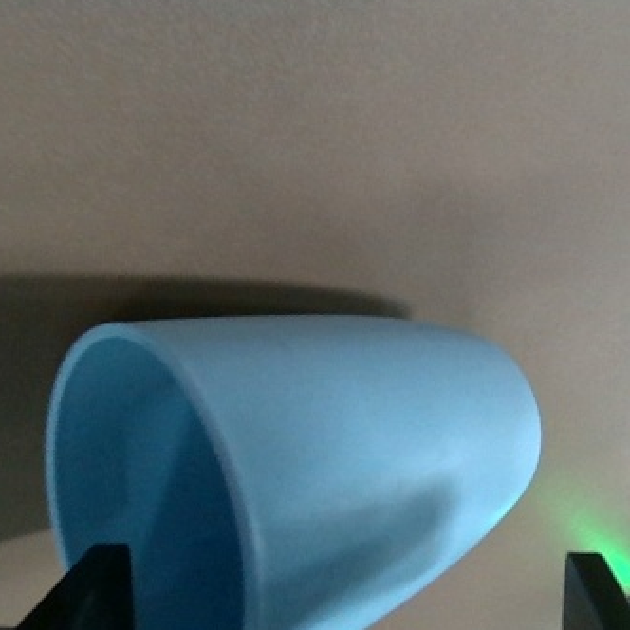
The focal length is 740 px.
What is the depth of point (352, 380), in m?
0.144
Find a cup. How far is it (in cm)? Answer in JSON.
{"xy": [334, 484], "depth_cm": 13.0}
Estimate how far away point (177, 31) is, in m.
0.128
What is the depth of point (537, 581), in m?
0.499
